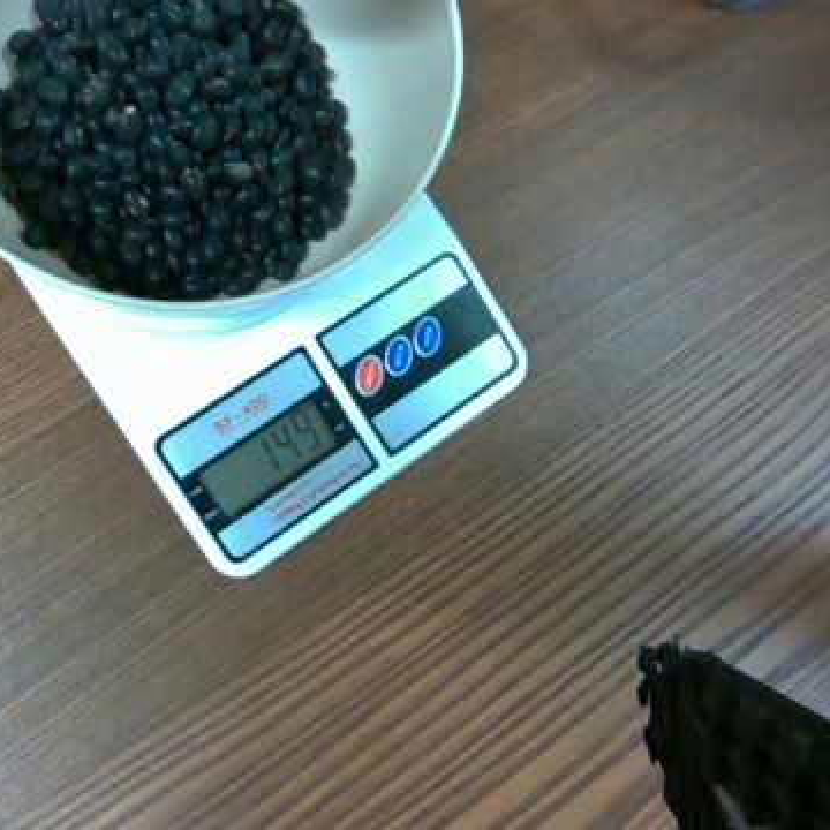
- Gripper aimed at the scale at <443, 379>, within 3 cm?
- nope
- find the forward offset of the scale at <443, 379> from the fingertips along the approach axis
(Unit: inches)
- ~8.0 in
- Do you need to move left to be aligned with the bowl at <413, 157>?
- nope
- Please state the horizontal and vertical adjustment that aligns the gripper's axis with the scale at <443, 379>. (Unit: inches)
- right by 2.0 in and down by 1.8 in
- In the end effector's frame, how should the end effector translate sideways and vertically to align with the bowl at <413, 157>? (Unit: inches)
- right by 1.2 in and up by 1.7 in
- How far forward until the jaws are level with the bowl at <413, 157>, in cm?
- ~17.4 cm
